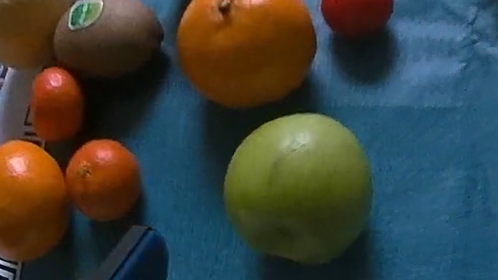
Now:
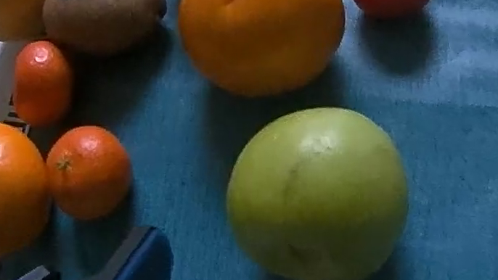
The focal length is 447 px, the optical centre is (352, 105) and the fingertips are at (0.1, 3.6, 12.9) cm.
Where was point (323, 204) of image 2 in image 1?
[300, 191]
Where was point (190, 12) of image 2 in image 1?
[186, 40]
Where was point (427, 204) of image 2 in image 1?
[391, 193]
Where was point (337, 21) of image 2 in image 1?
[309, 42]
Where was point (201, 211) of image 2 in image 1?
[202, 209]
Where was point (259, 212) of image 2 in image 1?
[249, 200]
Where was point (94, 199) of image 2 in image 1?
[110, 203]
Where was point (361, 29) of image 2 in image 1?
[332, 47]
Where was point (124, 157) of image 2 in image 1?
[134, 165]
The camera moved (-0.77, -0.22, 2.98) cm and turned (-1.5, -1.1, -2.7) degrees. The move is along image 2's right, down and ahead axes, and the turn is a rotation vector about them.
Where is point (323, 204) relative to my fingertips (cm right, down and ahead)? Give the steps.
In image 1: (300, 191)
Lens distortion: small
Corrected for the turn = (300, 191) rotated by (1.5, 1.1, 2.7) degrees = (305, 176)
Disparity in y = 176 - 204 = -28 px
Pixels from centre = 176 - 105 = 71 px
Depth = (focal length * move down - pixels from centre * move ahead) / disparity = (447 * (-0.22) - 71 * 2.98) / (-28) = (-98.34 - 211.58) / (-28) = -309.92 / (-28) = 11.1 cm
Right of the camera = (x - centre x) * depth / focal length = (323 - 352) * 11.1 / 447 = -0.7 cm
Down from the camera = (y - centre y) * depth / focal length = (204 - 105) * 11.1 / 447 = 2.5 cm
From the fingertips = (right, down, depth) - fingertips = (-0.7, 2.5, 11.1) - (0.1, 3.6, 12.9) = (-0.8, -1.1, -1.8) cm
Between the fingers? maybe
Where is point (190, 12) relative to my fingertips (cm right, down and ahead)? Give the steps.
In image 1: (186, 40)
Lens distortion: too large to triangulate
Depth by eye: about 14.4 cm
Right of the camera: about -5.6 cm
Down from the camera: about -3.2 cm
From the fingertips = (right, down, depth) - fingertips = (-5.6, -3.2, 14.4) - (0.1, 3.6, 12.9) = (-5.7, -6.8, 1.5) cm
Between the fingers? no
